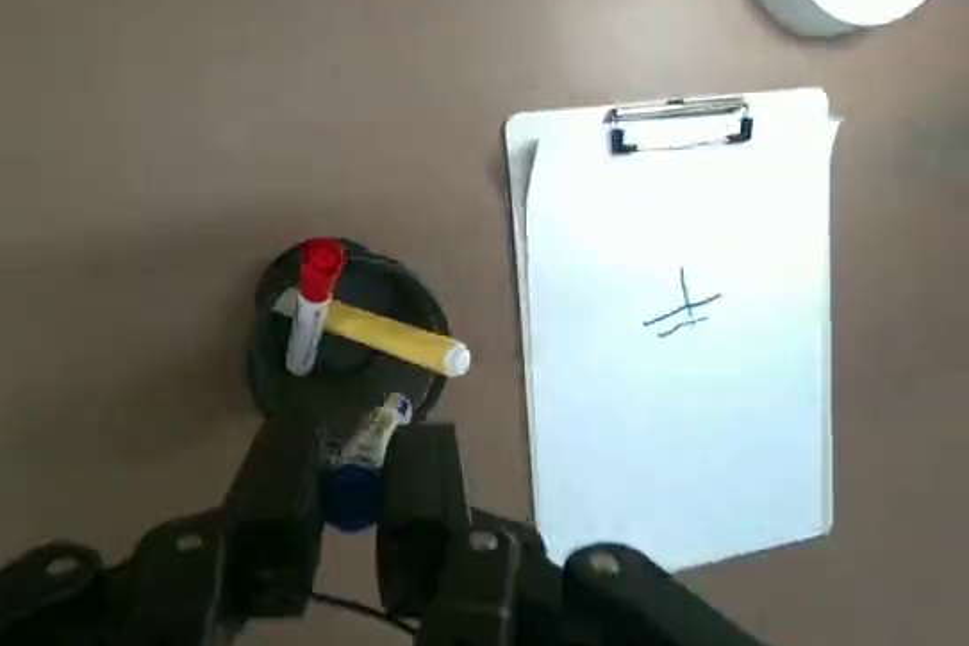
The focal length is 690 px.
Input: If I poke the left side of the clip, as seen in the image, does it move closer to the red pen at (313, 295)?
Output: no
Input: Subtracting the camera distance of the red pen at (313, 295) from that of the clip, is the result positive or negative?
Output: positive
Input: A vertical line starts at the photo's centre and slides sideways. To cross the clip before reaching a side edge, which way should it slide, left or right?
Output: right
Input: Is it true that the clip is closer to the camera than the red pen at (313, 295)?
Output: no
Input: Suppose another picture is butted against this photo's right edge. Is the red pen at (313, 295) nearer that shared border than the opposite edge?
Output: no
